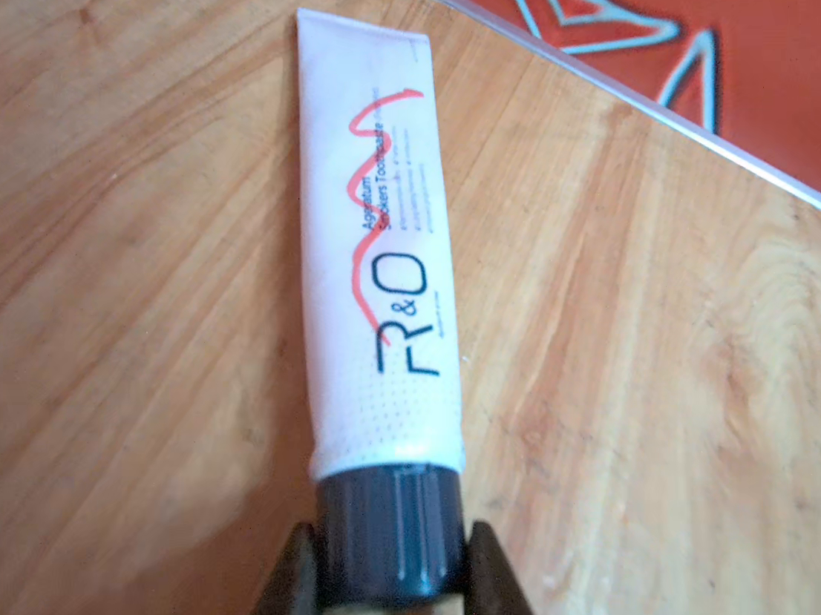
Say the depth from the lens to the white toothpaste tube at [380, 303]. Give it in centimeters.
Roughly 10.9 centimeters.
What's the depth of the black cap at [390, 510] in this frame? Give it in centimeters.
Roughly 8.6 centimeters.
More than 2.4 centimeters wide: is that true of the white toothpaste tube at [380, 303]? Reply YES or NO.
YES.
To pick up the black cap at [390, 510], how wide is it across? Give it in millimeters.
Roughly 25 millimeters.
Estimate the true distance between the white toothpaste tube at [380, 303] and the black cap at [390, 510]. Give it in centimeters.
Roughly 3.9 centimeters.
